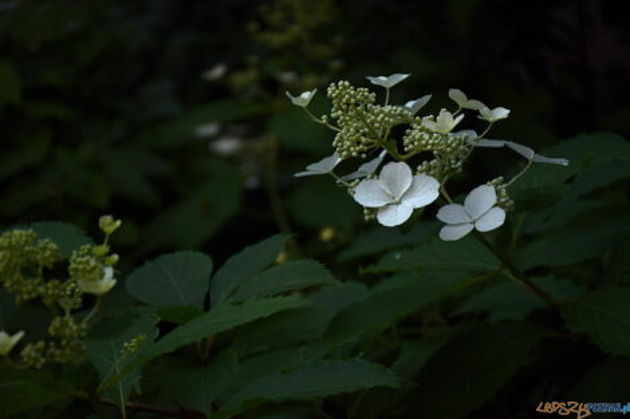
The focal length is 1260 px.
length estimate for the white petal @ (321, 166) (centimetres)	2.0
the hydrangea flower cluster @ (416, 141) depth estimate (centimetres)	48.5
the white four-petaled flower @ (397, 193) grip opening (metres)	0.032
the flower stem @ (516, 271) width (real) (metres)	0.003
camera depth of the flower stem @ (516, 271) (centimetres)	51.5
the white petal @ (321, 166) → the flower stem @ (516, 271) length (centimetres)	9.1
